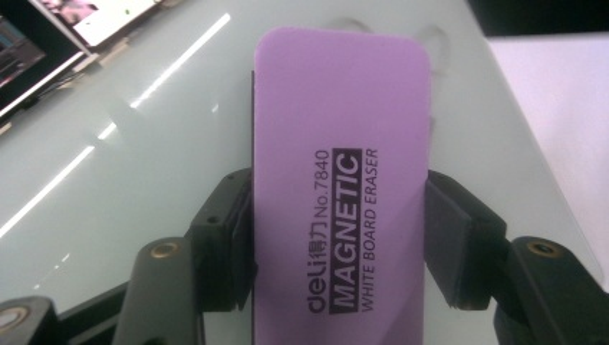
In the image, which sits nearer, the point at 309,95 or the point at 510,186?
the point at 309,95

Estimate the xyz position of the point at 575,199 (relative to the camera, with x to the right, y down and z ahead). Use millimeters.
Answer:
(239, 24, 271)

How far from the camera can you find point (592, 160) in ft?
0.939

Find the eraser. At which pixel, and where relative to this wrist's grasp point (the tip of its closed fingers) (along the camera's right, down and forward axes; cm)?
(342, 178), offset (-0.1, -0.5, -3.4)

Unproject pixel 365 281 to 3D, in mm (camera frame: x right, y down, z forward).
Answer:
(16, 27, 78)

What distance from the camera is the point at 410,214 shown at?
0.262ft

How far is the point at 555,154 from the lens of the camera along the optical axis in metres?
0.305

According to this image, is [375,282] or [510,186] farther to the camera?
[510,186]

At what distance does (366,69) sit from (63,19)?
2.033 metres

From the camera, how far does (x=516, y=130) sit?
0.529 ft

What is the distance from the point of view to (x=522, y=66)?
0.400 meters

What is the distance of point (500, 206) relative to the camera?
0.165m

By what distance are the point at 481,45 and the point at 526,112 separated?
0.875ft

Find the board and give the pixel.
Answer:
(129, 166)

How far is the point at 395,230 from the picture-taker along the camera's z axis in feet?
0.260

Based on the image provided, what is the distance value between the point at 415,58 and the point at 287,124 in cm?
3.8

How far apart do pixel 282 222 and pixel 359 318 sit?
1.23 inches

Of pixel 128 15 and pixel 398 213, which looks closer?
pixel 398 213

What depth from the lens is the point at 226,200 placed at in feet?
0.248
